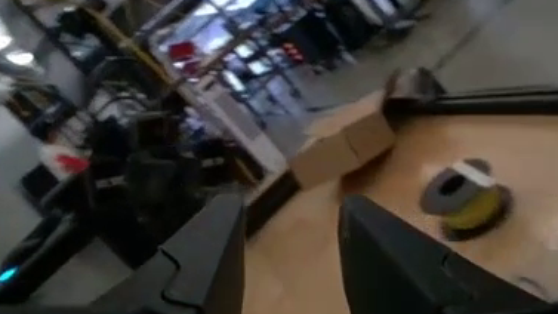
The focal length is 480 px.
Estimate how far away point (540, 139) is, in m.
0.43
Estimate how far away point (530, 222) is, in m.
0.36
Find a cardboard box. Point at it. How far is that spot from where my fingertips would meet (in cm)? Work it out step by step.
Where the fingertips would meet: pixel (286, 213), depth ~ 10.9 cm
Cardboard box: pixel (351, 135), depth ~ 59.7 cm
Forward = object depth - fingertip depth = 59.7 - 10.9 = 48.8 cm
Right of the fingertips ~ 12.8 cm
Down from the fingertips ~ -1.4 cm
Distance = sqrt(forward**2 + right**2 + down**2) = sqrt(48.8**2 + 12.8**2 + (-1.4)**2) = 50.5 cm
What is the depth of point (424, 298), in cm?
6.3
